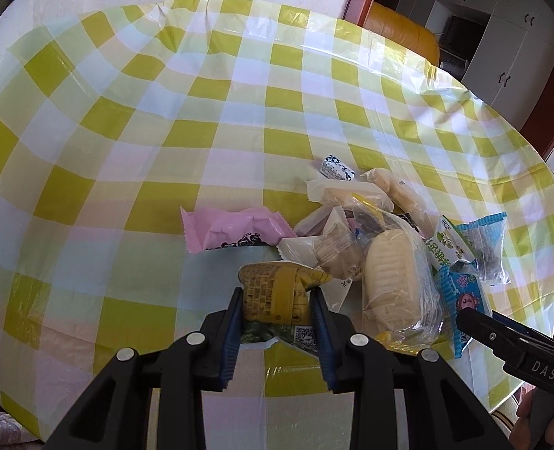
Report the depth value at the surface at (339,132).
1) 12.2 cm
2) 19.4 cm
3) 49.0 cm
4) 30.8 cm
4)
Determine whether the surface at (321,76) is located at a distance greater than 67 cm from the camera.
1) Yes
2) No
2)
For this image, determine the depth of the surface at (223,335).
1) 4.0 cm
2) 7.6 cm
2)
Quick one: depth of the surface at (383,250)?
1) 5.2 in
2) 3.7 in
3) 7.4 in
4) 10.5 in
1)
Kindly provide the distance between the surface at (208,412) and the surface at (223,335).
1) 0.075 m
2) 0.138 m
1)
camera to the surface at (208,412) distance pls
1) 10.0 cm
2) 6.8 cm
1)
